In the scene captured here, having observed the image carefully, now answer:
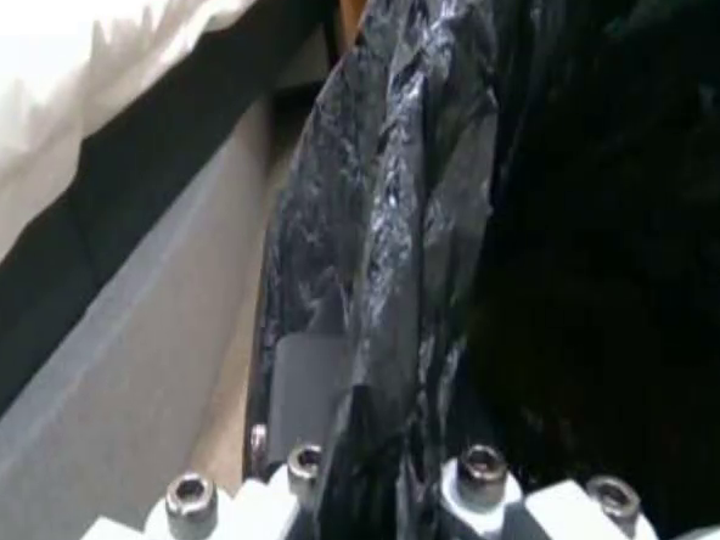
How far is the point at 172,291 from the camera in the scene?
24.65 inches

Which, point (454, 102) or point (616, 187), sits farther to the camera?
point (616, 187)

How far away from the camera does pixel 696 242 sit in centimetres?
19.7

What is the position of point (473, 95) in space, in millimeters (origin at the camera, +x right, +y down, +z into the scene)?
(21, -24, 116)

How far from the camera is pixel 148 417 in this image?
57.2cm

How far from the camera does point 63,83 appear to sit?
1.411ft

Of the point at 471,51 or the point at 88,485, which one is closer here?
the point at 471,51

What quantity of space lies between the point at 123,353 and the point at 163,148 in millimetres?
203

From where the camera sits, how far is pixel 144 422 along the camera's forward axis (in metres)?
0.565

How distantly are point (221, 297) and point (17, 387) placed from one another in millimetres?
318

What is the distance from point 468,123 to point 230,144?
0.747 metres

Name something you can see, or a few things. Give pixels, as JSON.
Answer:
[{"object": "crinkly bag", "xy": [408, 365]}]

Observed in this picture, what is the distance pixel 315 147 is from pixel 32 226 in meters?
0.413

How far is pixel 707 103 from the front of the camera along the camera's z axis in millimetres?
174

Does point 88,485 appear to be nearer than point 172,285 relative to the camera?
Yes

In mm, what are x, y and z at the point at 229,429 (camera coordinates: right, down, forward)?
(-154, 141, 681)

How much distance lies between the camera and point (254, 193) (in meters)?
0.928

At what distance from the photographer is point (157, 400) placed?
23.09 inches
